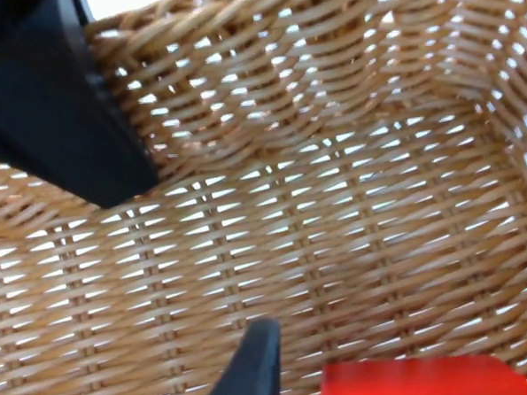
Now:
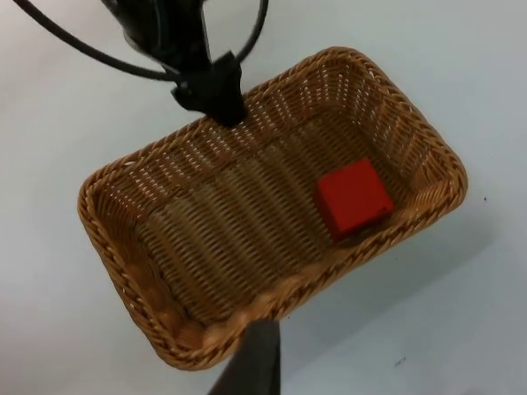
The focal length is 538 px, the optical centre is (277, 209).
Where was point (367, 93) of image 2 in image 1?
out of view
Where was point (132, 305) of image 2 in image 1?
out of view
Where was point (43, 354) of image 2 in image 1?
out of view
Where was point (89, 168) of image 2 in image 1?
hidden
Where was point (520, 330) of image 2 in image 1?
out of view
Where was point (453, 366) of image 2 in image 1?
out of view
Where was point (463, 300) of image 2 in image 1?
out of view
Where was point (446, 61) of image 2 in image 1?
out of view
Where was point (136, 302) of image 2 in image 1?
out of view
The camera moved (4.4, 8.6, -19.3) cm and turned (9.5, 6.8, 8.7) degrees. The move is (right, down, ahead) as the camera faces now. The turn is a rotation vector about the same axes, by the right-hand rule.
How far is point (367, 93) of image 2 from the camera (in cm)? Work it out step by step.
In image 1: out of view, so can't triangulate
Depth ≈ 50.5 cm
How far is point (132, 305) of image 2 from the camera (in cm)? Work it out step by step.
In image 1: out of view, so can't triangulate
Depth ≈ 41.6 cm
